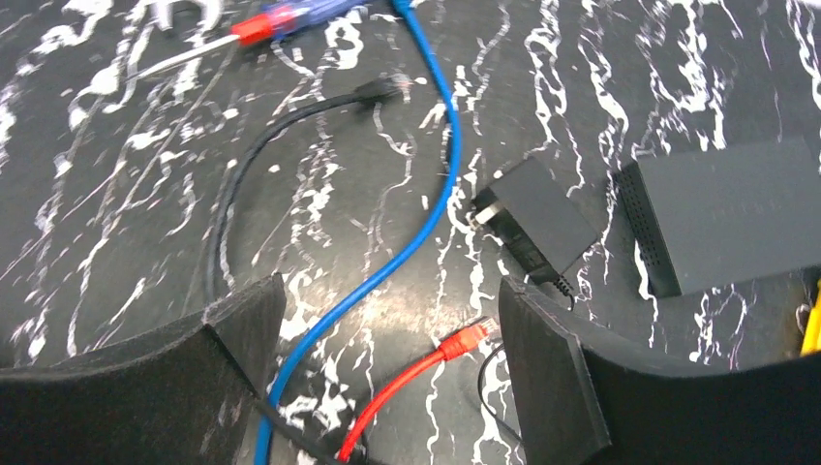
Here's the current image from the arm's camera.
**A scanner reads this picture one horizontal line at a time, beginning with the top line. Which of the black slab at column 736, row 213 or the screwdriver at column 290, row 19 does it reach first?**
the screwdriver

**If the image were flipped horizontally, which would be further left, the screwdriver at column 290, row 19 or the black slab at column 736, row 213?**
the black slab

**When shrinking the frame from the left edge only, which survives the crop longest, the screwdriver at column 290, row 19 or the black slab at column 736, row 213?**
the black slab

